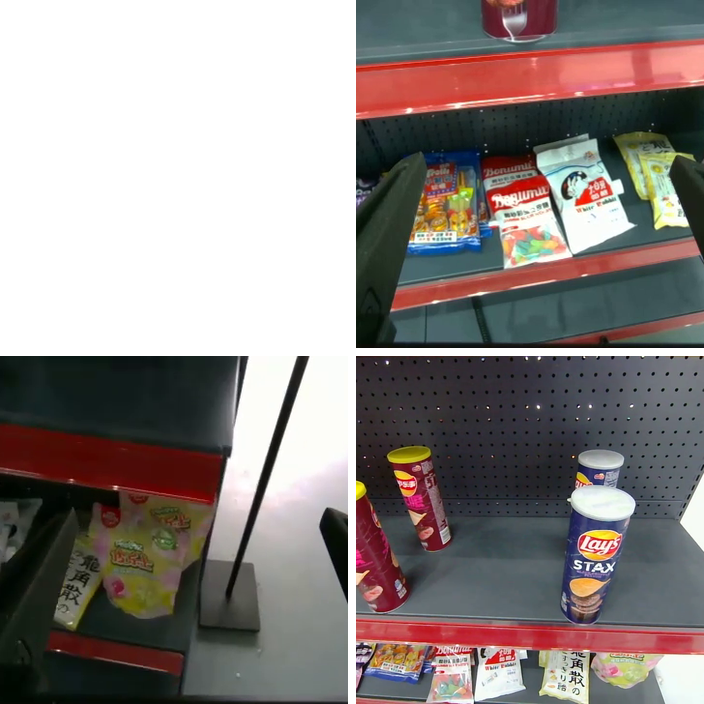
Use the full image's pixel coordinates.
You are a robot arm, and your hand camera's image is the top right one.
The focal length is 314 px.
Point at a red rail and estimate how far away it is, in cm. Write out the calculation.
Position in the image: (508, 82)
Endpoints: (524, 52), (528, 101)
Size in pixels = sqrt((528 - 524)**2 + (101 - 52)**2) = 49 px
Physical size ~ 3.9 cm
Distance from the camera = focal length * physical size / size in pixels = 314 * 3.9 / 49 = 25.0 cm
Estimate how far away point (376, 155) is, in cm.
68.5
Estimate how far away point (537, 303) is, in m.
0.900
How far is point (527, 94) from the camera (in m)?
0.262
